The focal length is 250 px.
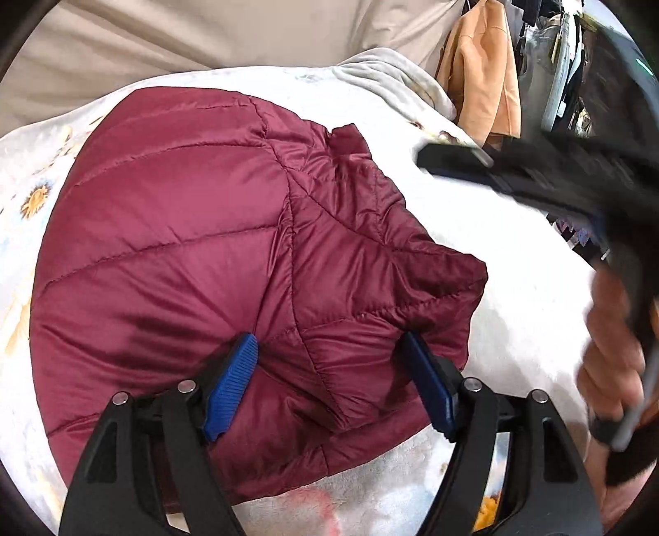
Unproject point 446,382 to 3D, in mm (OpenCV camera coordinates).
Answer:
(43, 41, 77)

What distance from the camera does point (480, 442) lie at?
0.046 meters

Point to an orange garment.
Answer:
[482,70]

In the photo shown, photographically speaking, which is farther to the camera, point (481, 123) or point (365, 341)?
point (481, 123)

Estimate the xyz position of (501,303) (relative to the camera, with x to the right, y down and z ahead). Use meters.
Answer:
(0.192, 0.038, 0.228)

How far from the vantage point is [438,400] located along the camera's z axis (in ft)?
0.243

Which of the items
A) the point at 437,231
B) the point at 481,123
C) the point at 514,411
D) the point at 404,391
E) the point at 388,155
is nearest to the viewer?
the point at 514,411

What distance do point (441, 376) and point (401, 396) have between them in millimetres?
38

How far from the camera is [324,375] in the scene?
4.28 inches

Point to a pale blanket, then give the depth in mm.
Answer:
(515,288), 246 mm

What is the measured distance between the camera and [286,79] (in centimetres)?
39.7

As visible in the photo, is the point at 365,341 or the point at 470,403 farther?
the point at 365,341

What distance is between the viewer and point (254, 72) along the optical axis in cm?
38.7

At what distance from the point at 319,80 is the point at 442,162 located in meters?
0.461

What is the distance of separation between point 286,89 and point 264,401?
477 mm

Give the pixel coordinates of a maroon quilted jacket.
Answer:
[185, 255]

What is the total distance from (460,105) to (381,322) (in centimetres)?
68.3

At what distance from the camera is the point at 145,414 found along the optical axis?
58mm

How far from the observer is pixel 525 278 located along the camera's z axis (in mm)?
262

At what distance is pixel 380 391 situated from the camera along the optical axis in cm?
11.0
